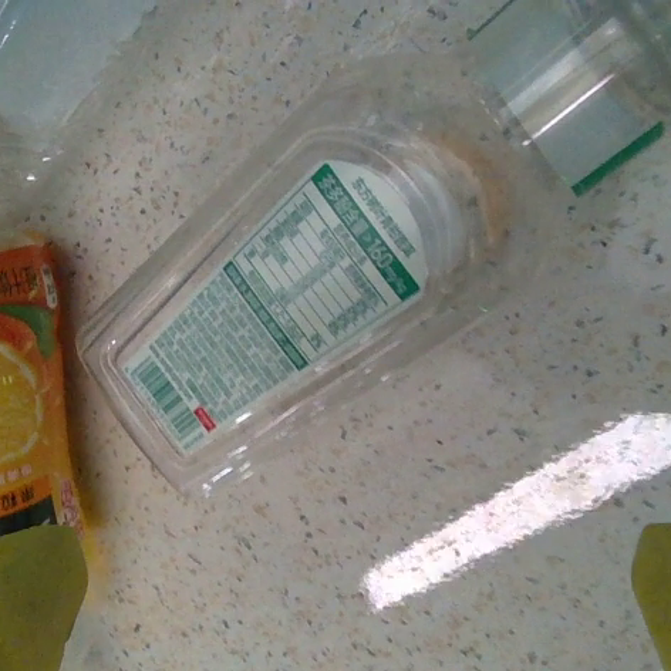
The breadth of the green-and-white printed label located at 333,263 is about 1 inch.
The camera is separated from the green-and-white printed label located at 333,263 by 4 inches.
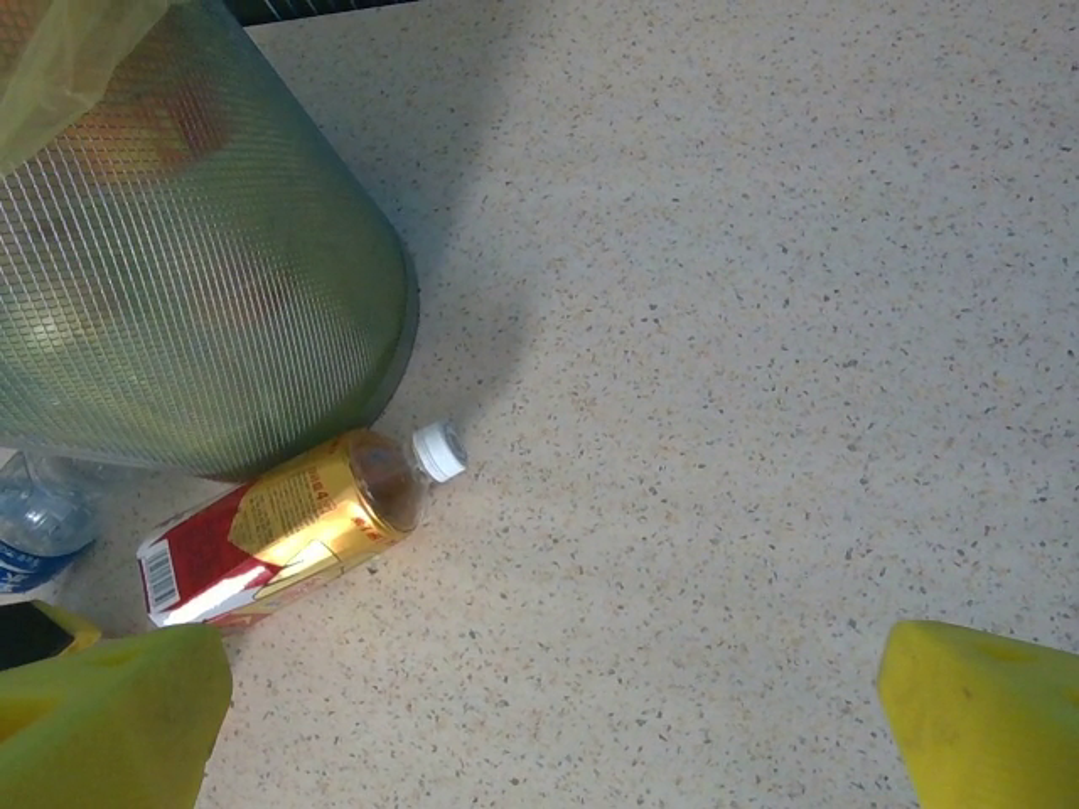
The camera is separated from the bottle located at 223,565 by 13 inches.
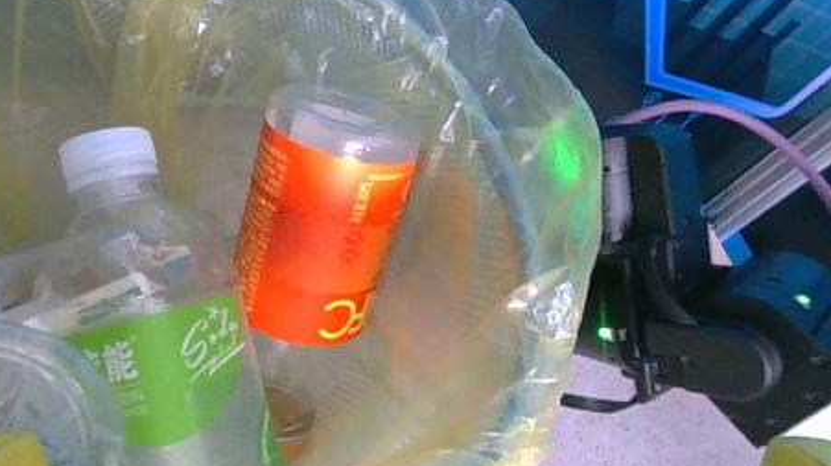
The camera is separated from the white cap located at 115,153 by 10 inches.
